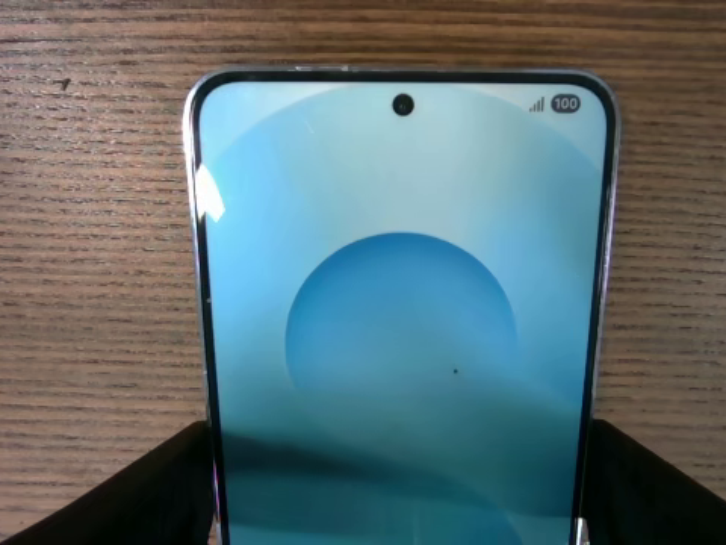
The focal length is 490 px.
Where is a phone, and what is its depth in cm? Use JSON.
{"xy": [403, 189], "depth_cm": 7.4}
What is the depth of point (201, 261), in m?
0.077
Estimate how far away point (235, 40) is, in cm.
8.4
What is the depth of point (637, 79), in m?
0.087
